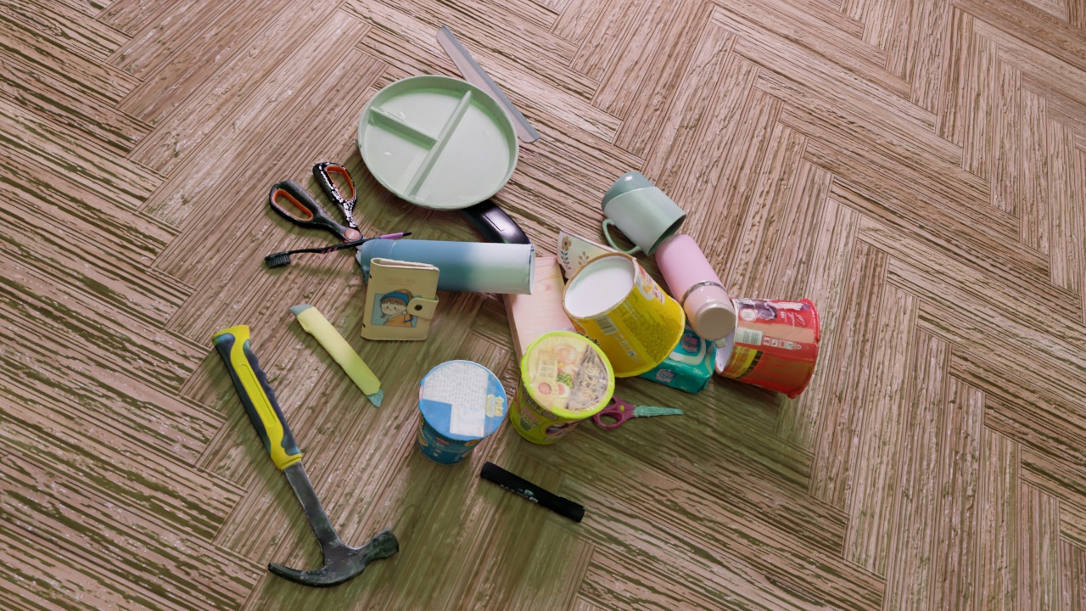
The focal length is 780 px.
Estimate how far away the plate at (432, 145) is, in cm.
111.6
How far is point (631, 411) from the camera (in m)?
1.010
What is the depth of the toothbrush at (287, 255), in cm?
100.7
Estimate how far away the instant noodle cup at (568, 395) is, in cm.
93.4
